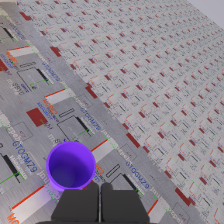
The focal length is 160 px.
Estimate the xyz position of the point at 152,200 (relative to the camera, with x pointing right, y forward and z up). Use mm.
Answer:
(76, 299, -175)

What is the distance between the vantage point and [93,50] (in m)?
1.58

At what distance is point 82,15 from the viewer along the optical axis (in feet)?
6.10

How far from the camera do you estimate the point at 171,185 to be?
1.105 feet

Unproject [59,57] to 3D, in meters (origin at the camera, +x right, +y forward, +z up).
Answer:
(-0.144, 0.423, 0.139)

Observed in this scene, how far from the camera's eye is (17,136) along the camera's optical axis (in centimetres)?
26.2

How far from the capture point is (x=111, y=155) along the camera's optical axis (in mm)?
318

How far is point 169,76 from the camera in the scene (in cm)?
185.8

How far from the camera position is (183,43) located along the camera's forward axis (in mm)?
2545

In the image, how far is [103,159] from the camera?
12.00 inches

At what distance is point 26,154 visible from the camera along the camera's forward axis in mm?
250
